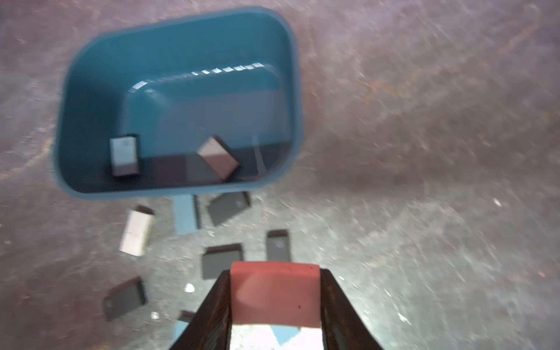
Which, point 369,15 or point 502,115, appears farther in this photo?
point 369,15

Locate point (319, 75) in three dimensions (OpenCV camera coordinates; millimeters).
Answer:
(52, -108, 237)

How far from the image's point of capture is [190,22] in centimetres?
19.5

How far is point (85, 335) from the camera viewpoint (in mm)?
226

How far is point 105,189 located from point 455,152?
1.242 ft

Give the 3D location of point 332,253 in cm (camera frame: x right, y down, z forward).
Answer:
(5.9, 8.0, 20.5)

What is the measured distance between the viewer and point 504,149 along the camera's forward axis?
0.650 feet

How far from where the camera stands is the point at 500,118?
20.3 centimetres

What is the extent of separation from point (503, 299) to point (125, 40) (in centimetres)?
43.9

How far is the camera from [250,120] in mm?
236

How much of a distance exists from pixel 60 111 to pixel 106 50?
0.076m

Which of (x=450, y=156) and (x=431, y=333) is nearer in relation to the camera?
(x=431, y=333)

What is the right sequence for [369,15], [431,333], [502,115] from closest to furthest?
[431,333] < [502,115] < [369,15]

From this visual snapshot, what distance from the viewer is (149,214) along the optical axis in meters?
0.233

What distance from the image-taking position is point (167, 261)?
227mm

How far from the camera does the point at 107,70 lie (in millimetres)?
229

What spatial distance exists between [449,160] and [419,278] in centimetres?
11.5

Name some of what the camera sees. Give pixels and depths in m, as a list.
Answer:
- storage box [181, 42]: 0.214 m
- pink eraser [274, 297]: 0.091 m
